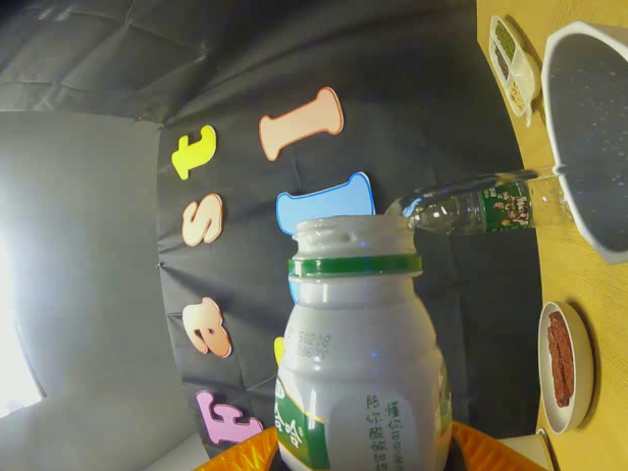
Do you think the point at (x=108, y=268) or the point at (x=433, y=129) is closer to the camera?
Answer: The point at (x=433, y=129).
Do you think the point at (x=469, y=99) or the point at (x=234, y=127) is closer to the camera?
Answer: The point at (x=469, y=99).
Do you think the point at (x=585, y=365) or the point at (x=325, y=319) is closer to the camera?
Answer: The point at (x=325, y=319).
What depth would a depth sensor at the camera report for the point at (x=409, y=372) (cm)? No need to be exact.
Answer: 8 centimeters.
